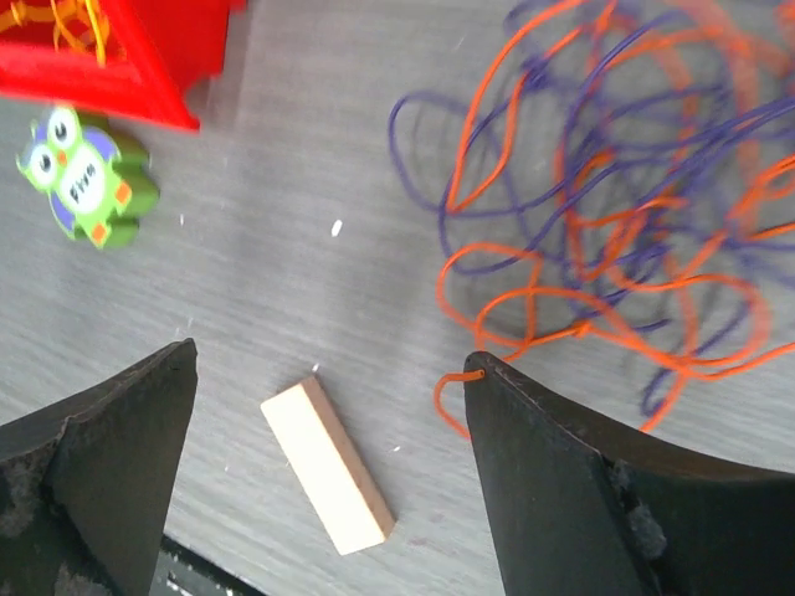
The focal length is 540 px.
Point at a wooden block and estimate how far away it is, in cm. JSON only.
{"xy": [340, 489], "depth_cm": 22.6}
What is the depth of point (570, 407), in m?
0.10
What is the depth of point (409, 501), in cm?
23.1
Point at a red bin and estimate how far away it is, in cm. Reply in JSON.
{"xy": [169, 31], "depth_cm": 19.2}
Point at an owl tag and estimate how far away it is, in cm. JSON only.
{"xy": [81, 162], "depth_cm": 25.2}
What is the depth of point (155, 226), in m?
0.26
